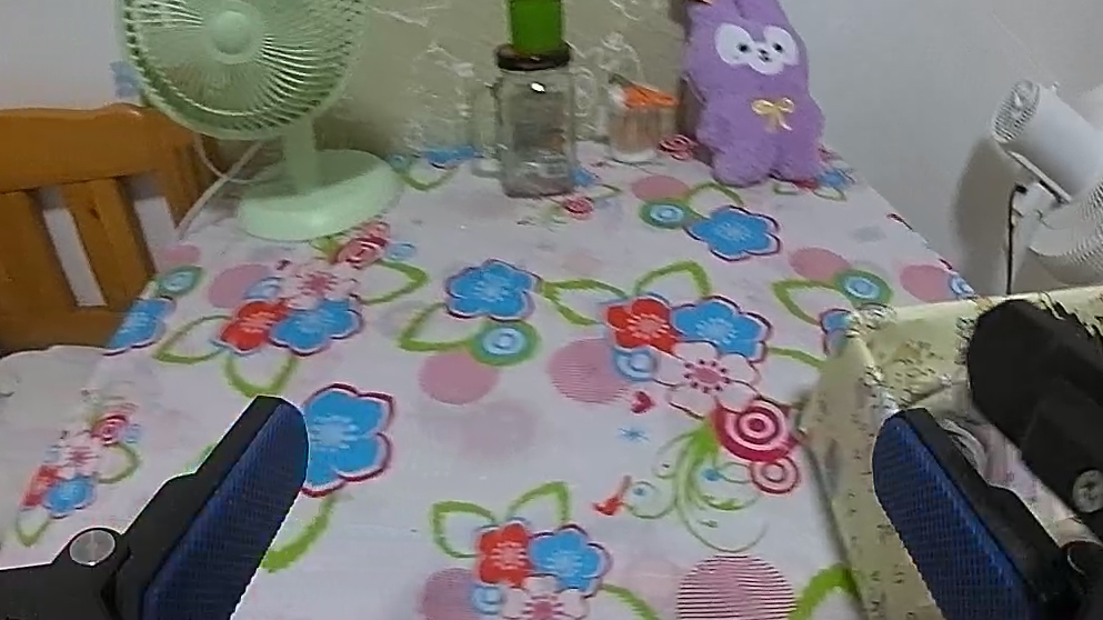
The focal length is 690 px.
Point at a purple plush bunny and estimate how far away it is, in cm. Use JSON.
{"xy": [750, 88], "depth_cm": 66.1}
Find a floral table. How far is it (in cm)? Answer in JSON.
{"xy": [533, 341], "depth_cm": 46.6}
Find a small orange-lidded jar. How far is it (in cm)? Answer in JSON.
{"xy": [641, 121], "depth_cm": 70.4}
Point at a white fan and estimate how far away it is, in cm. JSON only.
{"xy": [1095, 176], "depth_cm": 68.6}
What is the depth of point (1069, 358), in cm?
7.3
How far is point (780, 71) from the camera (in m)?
0.67
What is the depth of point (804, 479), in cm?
34.9
